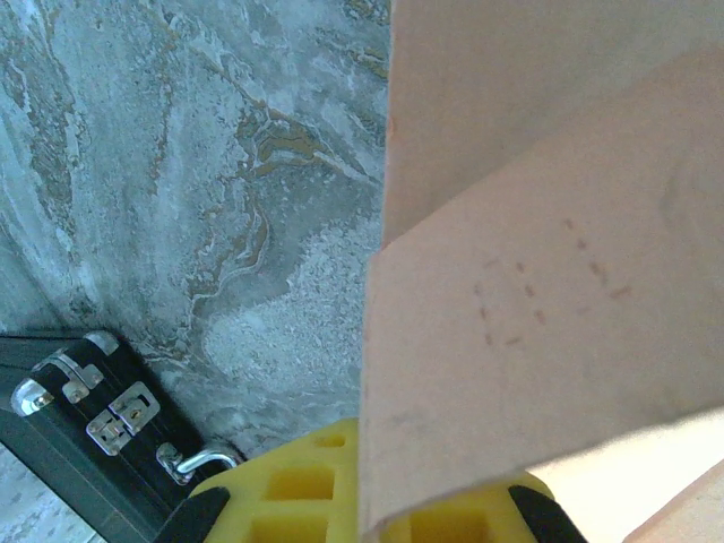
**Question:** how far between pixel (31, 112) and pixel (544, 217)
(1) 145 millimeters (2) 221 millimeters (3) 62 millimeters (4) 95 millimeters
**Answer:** 2

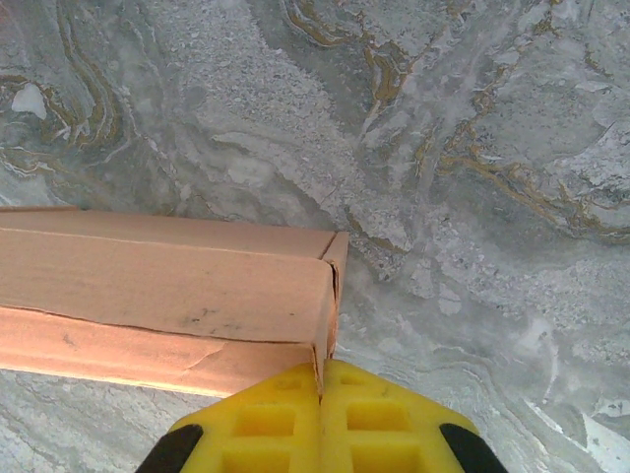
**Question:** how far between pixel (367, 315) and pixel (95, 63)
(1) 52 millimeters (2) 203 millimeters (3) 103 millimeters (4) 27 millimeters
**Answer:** 2

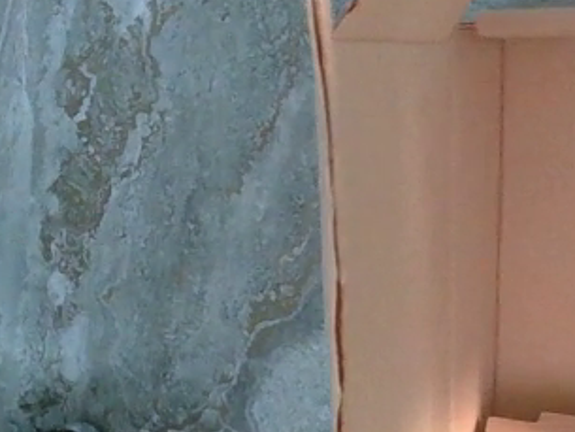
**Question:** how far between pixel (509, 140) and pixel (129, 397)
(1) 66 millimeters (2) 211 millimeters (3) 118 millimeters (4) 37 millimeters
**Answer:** 2

